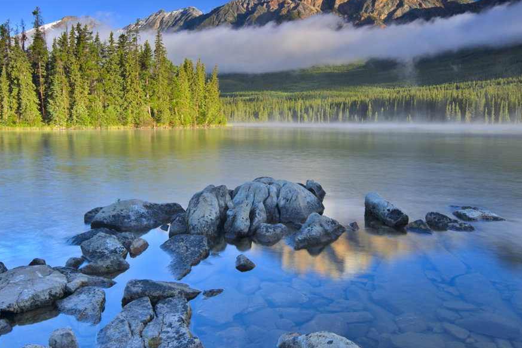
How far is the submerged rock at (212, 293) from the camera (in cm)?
605.1
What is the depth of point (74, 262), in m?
7.078
